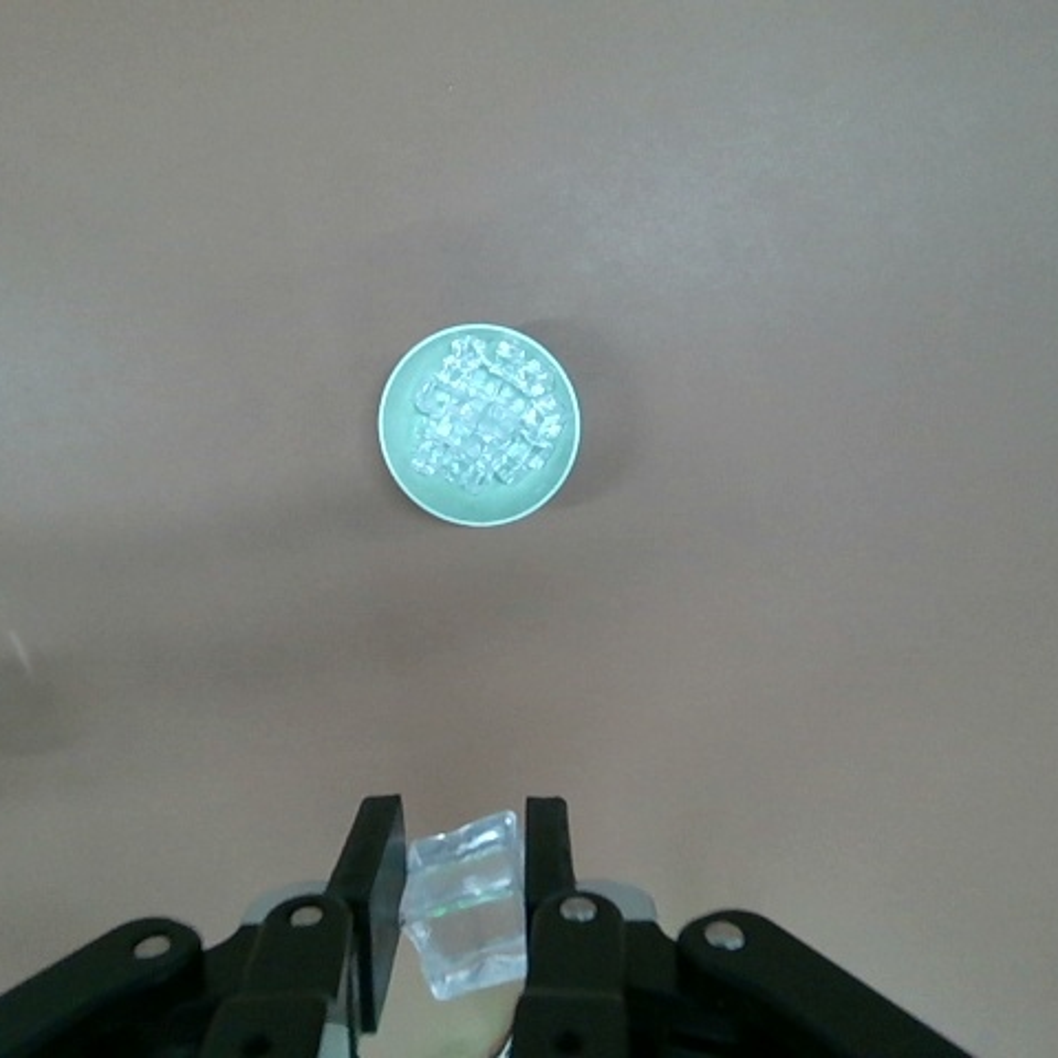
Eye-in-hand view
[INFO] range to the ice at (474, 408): 587 millimeters
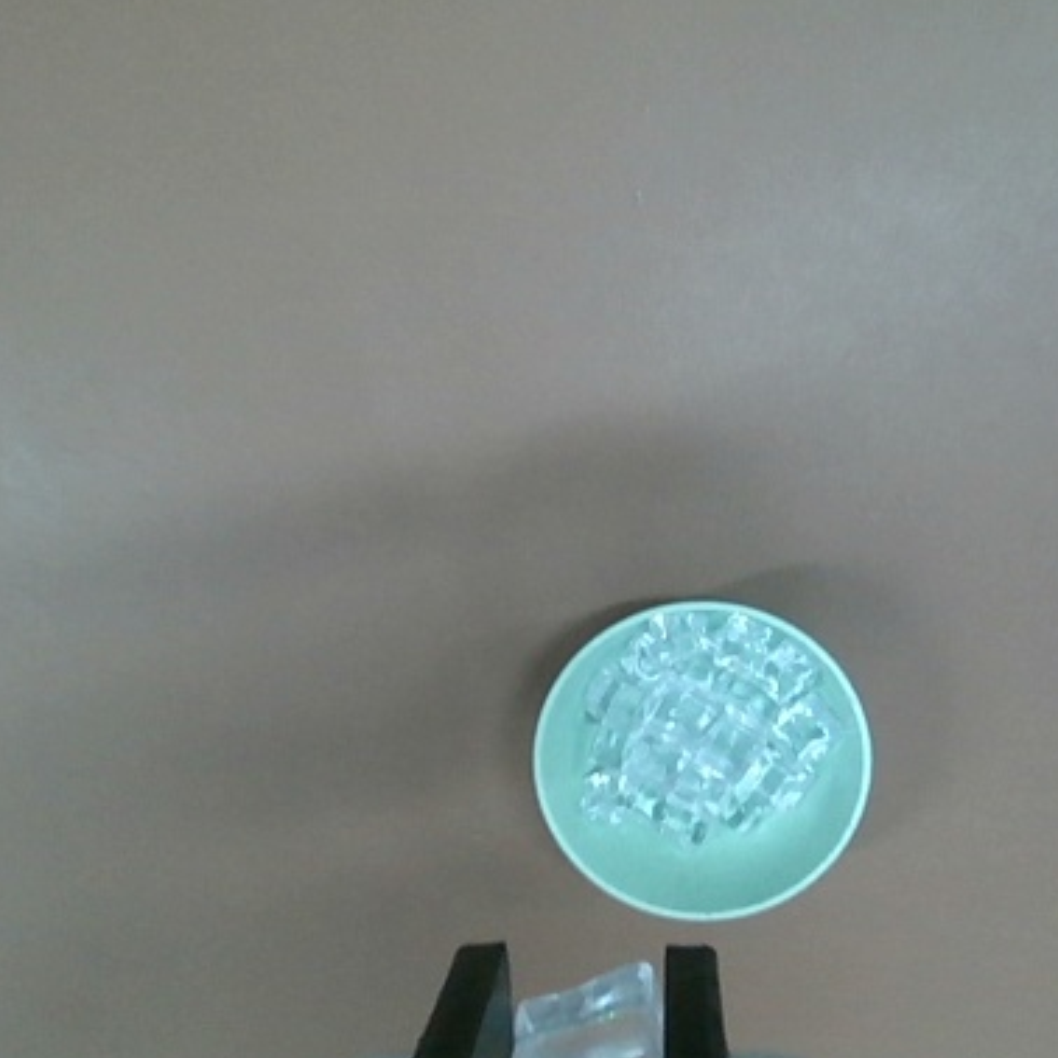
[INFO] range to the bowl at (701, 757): 456 millimeters
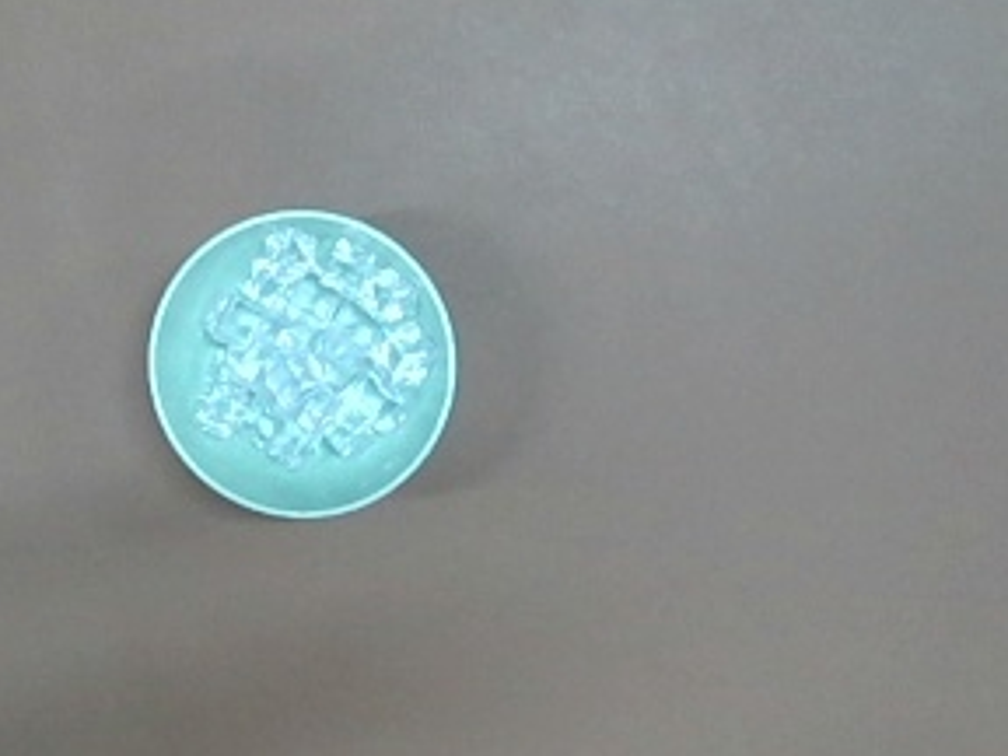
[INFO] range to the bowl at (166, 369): 600 millimeters
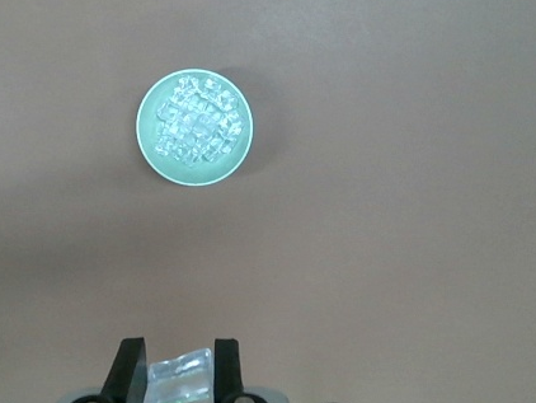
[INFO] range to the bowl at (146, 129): 581 millimeters
